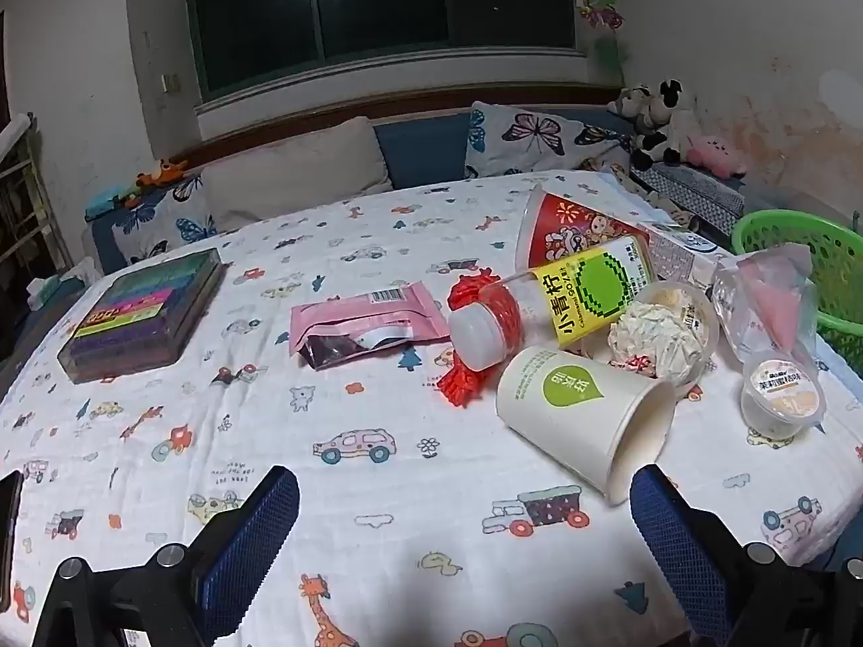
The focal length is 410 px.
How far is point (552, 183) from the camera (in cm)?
64.8
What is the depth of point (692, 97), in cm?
110.2
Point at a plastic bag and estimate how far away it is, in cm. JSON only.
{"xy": [763, 295], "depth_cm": 24.4}
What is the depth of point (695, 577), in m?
0.067
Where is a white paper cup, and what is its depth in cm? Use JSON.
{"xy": [601, 419], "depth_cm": 18.5}
